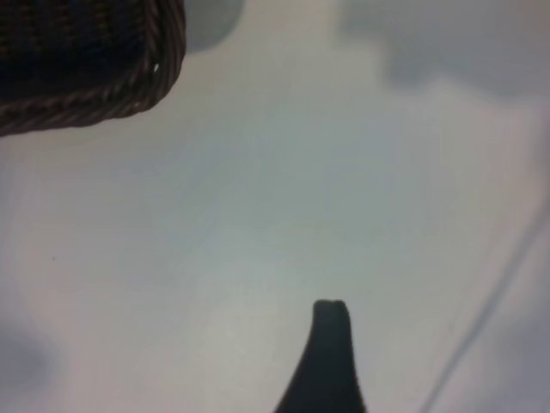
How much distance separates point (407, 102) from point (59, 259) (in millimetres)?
254

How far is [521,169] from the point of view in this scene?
0.910 ft

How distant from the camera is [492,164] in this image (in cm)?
27.8

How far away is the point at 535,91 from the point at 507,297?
0.435ft

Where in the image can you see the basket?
[87, 52]

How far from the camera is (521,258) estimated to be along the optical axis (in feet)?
0.948

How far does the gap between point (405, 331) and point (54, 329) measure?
0.245 m

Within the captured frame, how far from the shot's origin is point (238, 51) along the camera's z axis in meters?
0.278

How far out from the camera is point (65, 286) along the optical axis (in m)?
0.310

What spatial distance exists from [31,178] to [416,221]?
258mm

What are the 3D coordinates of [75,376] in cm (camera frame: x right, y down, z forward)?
(-14.6, 12.9, 32.1)

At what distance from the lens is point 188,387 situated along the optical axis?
31.8 cm

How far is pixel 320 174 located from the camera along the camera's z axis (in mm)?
286

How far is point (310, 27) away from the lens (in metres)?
0.272

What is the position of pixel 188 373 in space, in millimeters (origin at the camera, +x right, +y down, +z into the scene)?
(-63, 126, 316)
